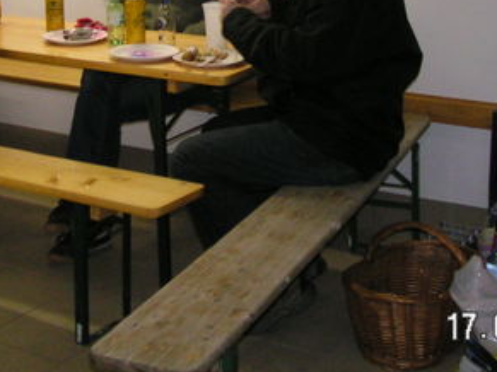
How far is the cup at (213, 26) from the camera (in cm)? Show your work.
Edges: (212, 1), (217, 51)
Actual size ≈ 17.9 cm
Size in the image = √((217 - 212)² + (51 - 1)²) = 50 px
Focal length ≈ 1120 px
Depth = focal length · actual size / size in the image = 1120 · 17.9 / 50 = 401.0 cm
